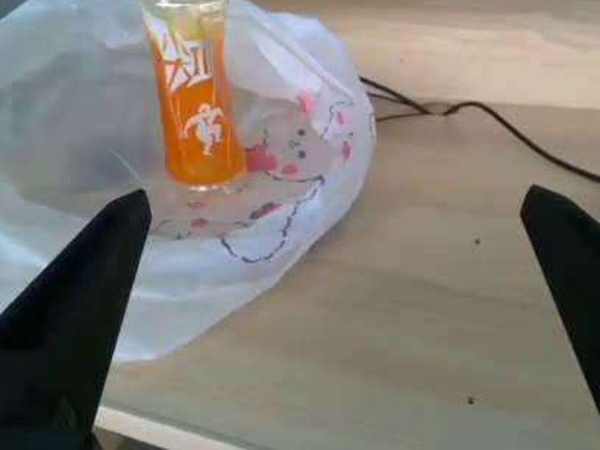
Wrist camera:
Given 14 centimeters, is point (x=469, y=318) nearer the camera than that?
no
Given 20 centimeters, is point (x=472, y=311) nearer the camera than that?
no
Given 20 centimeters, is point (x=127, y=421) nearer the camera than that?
no
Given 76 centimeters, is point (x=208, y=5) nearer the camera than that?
yes
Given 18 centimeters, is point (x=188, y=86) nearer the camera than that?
no
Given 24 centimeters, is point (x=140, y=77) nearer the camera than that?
no
